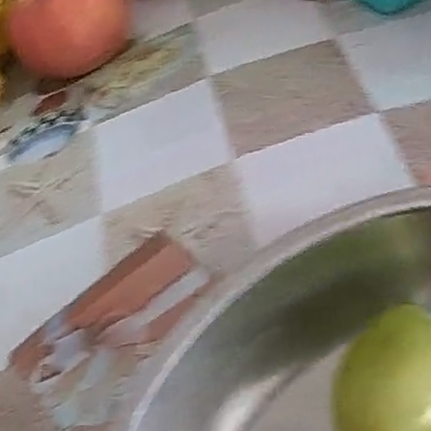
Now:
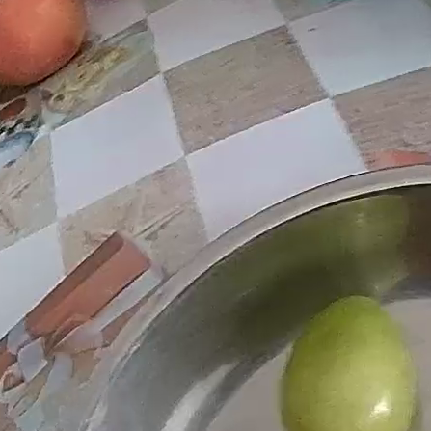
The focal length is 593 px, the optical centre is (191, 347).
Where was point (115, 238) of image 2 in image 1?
[160, 236]
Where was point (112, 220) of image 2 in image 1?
[157, 217]
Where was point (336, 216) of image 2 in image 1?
[388, 228]
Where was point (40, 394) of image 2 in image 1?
[77, 387]
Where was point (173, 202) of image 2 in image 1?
[221, 203]
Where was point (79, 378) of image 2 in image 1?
[119, 372]
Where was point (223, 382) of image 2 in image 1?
[273, 382]
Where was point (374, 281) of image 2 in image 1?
[422, 292]
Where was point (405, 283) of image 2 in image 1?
out of view
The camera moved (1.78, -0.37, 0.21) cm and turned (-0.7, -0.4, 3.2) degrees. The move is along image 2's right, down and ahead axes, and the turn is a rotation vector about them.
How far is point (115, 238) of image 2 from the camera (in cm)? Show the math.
Match in image 1: (160, 236)
Lens distortion: small
Without the rotation = (160, 236) rotated by (0.7, 0.4, -3.2) degrees = (158, 230)
Shift in x = 158 - 115 = 43 px
Pixels from centre = 158 - 191 = -33 px
Depth = (focal length · move right - pixels from centre · move ahead) / shift = (593 · 1.78 - (-33) · 0.21) / 43 = (1055.54 - (-6.93)) / 43 = 1062.47 / 43 = 24.7 cm
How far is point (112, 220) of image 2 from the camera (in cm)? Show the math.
Match in image 1: (157, 217)
Lens distortion: small
Without the rotation = (157, 217) rotated by (0.7, 0.4, -3.2) degrees = (154, 211)
Shift in x = 154 - 112 = 42 px
Pixels from centre = 154 - 191 = -37 px
Depth = (focal length · move right - pixels from centre · move ahead) / shift = (593 · 1.78 - (-37) · 0.21) / 42 = (1055.54 - (-7.77)) / 42 = 1063.31 / 42 = 25.3 cm
